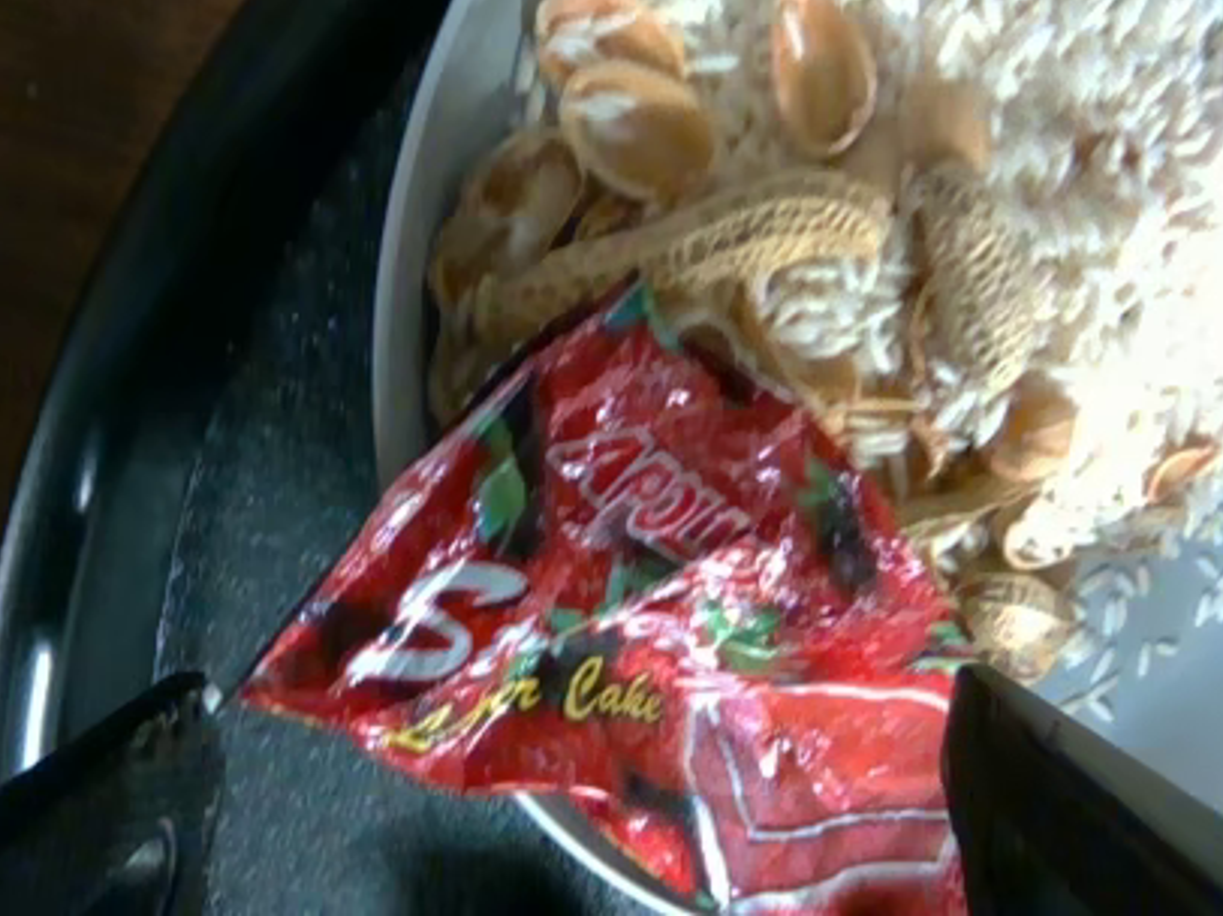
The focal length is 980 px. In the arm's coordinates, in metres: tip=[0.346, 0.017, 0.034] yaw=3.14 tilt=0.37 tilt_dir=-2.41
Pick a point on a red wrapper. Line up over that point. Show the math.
Red wrapper: pixel (625, 619)
Going straight down, the gripper lands at: (559, 679)
Gap right in the picture ≈ 0.007 m
Gap up in the picture ≈ 0.006 m
Picture right, in the arm's axes = (cos(yaw), sin(yaw)) = (cos(3.14), sin(3.14)) = (-1.000, 0.002)
Picture up, in the arm's axes = (-sin(yaw), cos(yaw)) = (-0.002, -1.000)
Move = gap right * picture right + gap up * picture up = 0.007 * (-1.000, 0.002) + 0.006 * (-0.002, -1.000) = (-0.007, -0.006) m
Target = tip + move = (0.346, 0.017) + (-0.007, -0.006) = (0.339, 0.011) m
Length of the move = sqrt((-0.007)^2 + (-0.006)^2) = 0.009 m
Lined up to begin with (within 0.02 m)? 0.009 < 0.02, so yes
